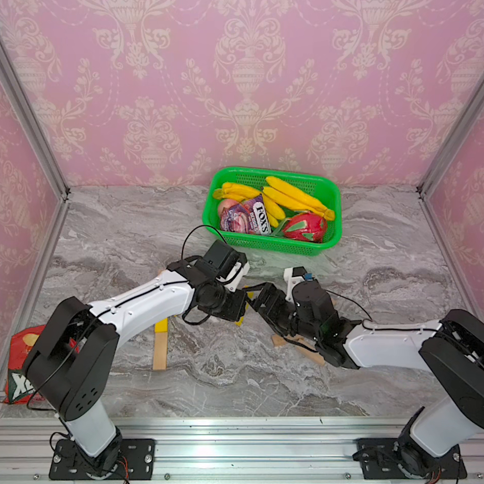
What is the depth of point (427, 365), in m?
0.491
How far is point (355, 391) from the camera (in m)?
0.841
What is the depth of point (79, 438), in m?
0.585
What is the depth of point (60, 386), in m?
0.460
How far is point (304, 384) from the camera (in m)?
0.850
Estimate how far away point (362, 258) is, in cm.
106.4
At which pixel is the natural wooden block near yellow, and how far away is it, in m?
(159, 362), 0.873 m
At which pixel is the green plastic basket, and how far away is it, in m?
(326, 188), 1.133 m
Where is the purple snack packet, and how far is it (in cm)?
(250, 215), 106.2 cm
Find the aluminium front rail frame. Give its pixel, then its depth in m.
(307, 465), 0.749 m
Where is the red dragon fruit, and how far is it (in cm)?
(305, 226), 101.7 cm
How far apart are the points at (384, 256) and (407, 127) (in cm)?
37.4
